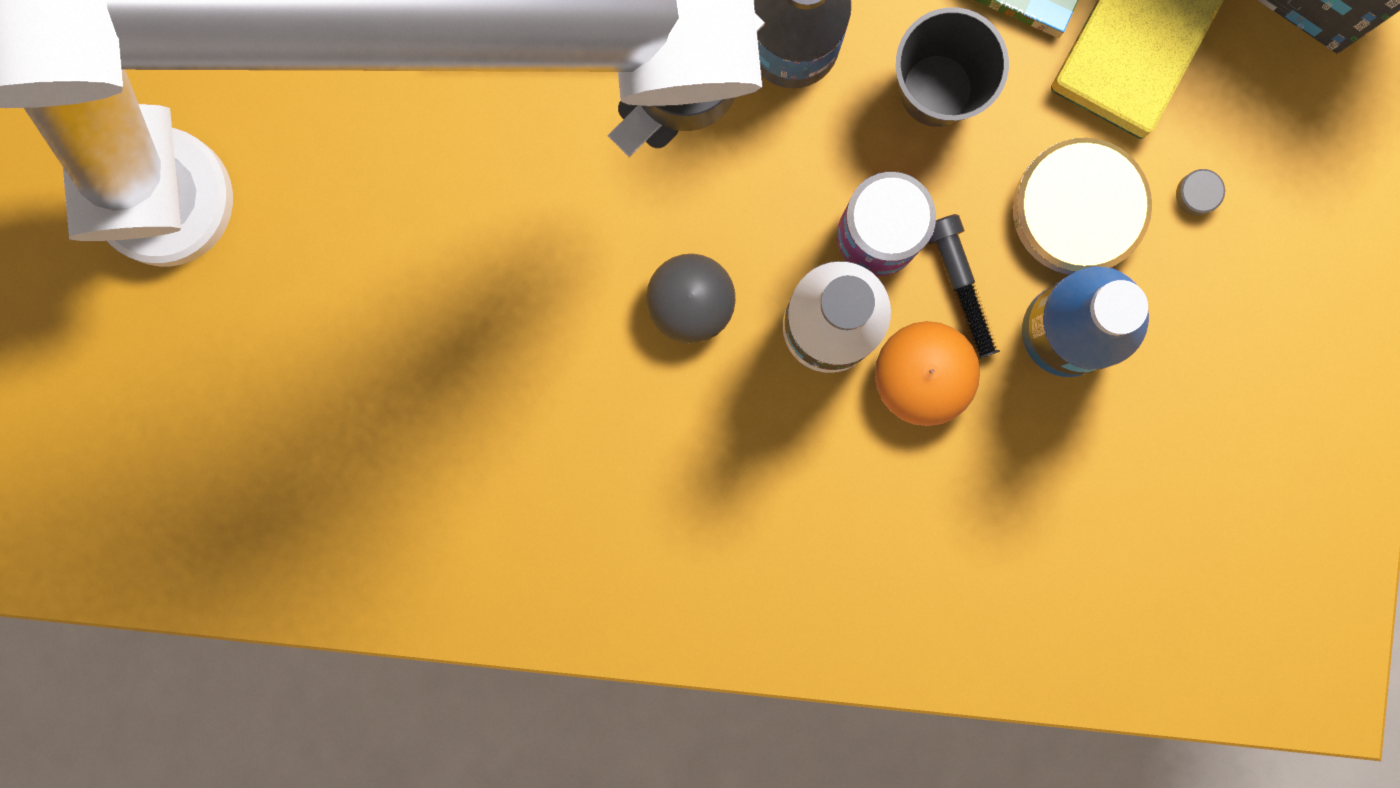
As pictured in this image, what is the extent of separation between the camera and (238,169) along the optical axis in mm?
1863

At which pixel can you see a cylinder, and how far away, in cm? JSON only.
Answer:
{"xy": [1200, 192], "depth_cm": 183.9}

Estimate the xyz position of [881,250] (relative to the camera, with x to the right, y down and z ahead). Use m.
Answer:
(0.108, -0.085, 1.727)

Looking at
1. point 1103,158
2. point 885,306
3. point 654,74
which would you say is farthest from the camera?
point 1103,158

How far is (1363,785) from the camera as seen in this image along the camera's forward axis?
2.613 meters

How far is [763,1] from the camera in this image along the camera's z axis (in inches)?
67.24

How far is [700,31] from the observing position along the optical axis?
4.337 ft

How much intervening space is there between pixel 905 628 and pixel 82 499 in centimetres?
53.1

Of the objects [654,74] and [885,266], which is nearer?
[654,74]

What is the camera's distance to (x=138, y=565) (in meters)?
1.854

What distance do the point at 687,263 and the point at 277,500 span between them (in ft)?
0.998

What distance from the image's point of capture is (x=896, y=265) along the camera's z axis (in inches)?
69.90

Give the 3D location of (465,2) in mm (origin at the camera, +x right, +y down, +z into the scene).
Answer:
(-101, -169, 1257)

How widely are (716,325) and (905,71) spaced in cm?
20.1

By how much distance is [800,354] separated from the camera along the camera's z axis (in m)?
1.794

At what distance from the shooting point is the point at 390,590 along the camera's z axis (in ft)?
6.081

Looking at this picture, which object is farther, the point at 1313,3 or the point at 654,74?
the point at 1313,3

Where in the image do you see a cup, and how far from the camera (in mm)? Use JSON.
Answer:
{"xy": [950, 66], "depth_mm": 1861}

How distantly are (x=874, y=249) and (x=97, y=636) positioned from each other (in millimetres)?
1141
